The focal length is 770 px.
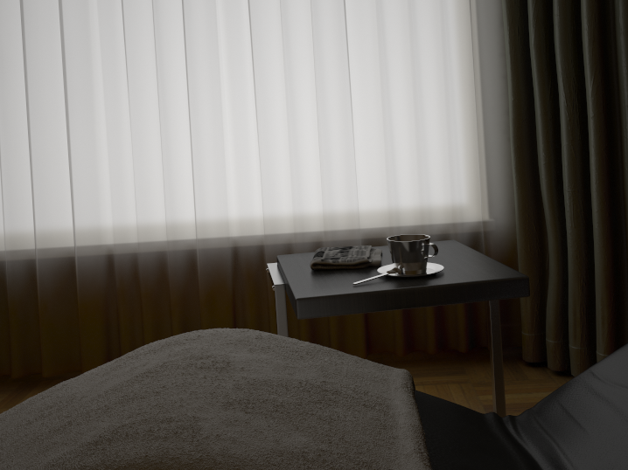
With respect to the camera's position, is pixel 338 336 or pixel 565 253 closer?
pixel 565 253

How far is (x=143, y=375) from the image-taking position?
1.24m

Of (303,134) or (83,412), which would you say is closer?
(83,412)

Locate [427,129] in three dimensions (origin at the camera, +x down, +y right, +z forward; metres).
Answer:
(-0.36, 0.39, 2.64)

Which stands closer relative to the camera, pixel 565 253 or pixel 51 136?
pixel 565 253

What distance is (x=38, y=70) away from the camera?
8.67ft

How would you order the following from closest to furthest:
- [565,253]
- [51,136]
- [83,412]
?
[83,412], [565,253], [51,136]

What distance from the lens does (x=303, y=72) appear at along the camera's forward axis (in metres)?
2.64

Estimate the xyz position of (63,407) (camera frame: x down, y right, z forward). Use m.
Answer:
(0.27, -0.39, 1.24)

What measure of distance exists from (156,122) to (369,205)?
2.63 ft

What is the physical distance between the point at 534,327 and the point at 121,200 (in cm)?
147

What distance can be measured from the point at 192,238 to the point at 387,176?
719mm

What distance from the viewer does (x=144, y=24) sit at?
2624 millimetres

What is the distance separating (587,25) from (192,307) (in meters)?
1.61

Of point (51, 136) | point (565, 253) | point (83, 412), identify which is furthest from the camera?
point (51, 136)

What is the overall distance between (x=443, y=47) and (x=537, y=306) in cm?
92

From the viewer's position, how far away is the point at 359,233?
2.69m

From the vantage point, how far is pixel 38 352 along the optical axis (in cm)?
282

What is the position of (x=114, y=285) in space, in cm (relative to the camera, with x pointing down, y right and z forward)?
(18, -71, 279)

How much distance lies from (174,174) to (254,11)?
0.63 metres

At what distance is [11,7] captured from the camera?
2.63 metres

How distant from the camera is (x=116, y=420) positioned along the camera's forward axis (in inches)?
41.4

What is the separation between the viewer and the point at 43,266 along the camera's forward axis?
273 cm
